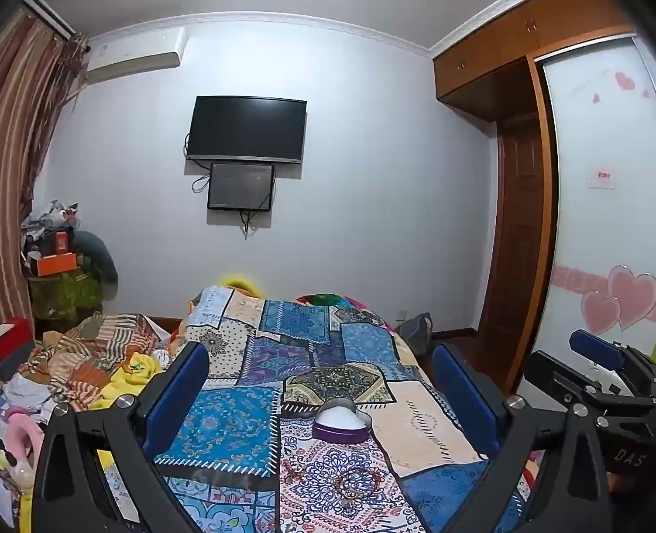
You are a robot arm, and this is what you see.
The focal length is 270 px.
> What distance separates the small dark trinket at 292,467 from the camera, in cm? Roughly is fine. Don't use digits.
Thirty-two centimetres.
> depth of the TV at 246,129
Answer in cm. Roughly is fine. Don't use digits.
One hundred forty-four centimetres.
> Roughly how far is the patchwork bedspread at 233,419 from the purple heart-shaped tin at 342,426 in the actual scene, in cm? Roughly is fine. Don't use digits.
Twenty centimetres.
